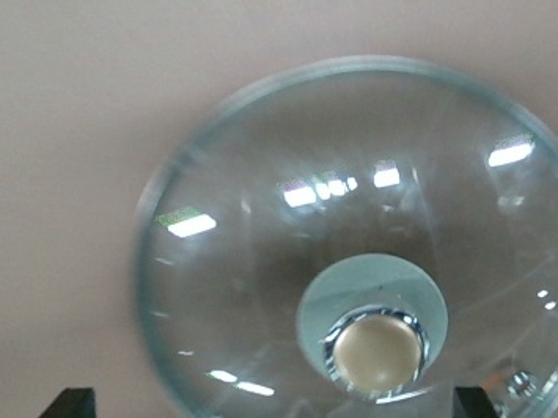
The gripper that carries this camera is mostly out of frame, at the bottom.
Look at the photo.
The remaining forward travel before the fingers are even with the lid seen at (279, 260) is 6 inches.
